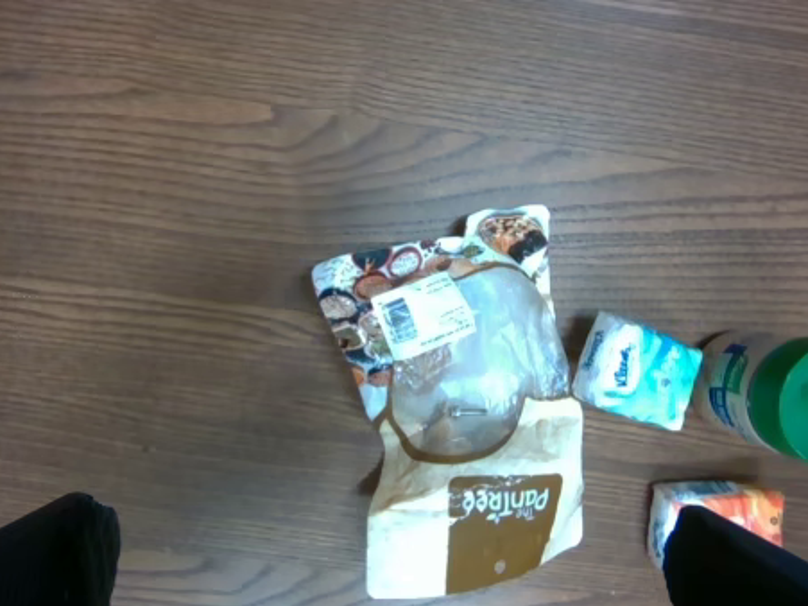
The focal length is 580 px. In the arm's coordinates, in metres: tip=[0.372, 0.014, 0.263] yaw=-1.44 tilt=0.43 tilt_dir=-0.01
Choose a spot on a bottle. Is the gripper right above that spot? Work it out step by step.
Bottle: at (805, 395)
Going straight down, the gripper lands at: (358, 369)
Gap right in the picture ≈ 0.226 m
Gap up in the picture ≈ -0.006 m
Picture right, in the arm's axes = (cos(yaw), sin(yaw)) = (cos(-1.44), sin(-1.44)) = (0.130, -0.991)
Picture up, in the arm's axes = (-sin(yaw), cos(yaw)) = (0.991, 0.130)
Move = gap right × picture right + gap up × picture up = 0.226 × (0.130, -0.991) + (-0.006) × (0.991, 0.130) = (0.023, -0.225) m
Target = tip + move = (0.372, 0.014) + (0.023, -0.225) = (0.395, -0.211) m
Length of the move = √(0.023² + (-0.225)²) = 0.226 m
Lined up (within 0.02 m)? 0.226 ≥ 0.02, so no
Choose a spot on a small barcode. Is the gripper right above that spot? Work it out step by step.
Small barcode: at (398, 314)
Going straight down, the gripper lands at: (358, 369)
Gap right in the picture ≈ 0.021 m
Gap up in the picture ≈ 0.031 m
Picture right, in the arm's axes = (cos(yaw), sin(yaw)) = (cos(-1.44), sin(-1.44)) = (0.130, -0.991)
Picture up, in the arm's axes = (-sin(yaw), cos(yaw)) = (0.991, 0.130)
Move = gap right × picture right + gap up × picture up = 0.021 × (0.130, -0.991) + 0.031 × (0.991, 0.130) = (0.033, -0.017) m
Target = tip + move = (0.372, 0.014) + (0.033, -0.017) = (0.405, -0.003) m
Length of the move = √(0.033² + (-0.017)²) = 0.037 m
Lined up (within 0.02 m)? 0.037 ≥ 0.02, so no
